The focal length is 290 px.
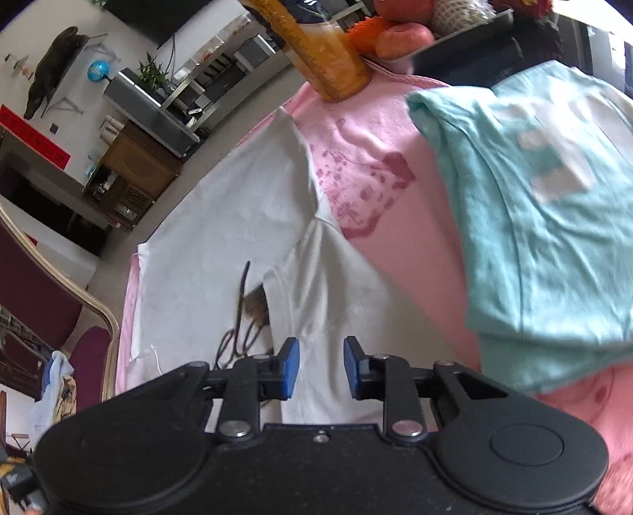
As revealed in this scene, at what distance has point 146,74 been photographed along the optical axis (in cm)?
148.7

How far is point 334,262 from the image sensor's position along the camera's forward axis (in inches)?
9.26

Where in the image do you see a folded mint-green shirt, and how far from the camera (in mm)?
[533, 197], 131 mm

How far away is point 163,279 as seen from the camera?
0.438 metres

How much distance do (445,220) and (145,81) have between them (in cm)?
235.2

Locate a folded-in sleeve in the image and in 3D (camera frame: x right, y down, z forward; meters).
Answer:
[336, 277], at (0.010, 0.002, 0.231)

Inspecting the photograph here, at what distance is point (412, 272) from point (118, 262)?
2668 millimetres

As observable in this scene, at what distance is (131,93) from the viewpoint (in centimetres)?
147.5

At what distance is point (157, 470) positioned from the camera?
3.9 centimetres

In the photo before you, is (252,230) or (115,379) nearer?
(252,230)

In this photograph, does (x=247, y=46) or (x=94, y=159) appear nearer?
(x=247, y=46)

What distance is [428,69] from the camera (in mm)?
289

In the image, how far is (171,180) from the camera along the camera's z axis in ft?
6.507

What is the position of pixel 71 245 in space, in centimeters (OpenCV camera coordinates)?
(-293.1, -34.1, 250.2)

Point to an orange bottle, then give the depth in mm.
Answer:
[320,47], 295 mm

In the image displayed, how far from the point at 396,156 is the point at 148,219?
90.43 inches

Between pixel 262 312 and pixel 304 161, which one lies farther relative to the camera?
pixel 304 161

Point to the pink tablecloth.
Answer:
[419,246]

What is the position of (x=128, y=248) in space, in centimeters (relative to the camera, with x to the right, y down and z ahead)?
(-162.3, -22.1, 207.4)

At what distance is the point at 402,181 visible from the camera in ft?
0.789

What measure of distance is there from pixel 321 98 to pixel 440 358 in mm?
389
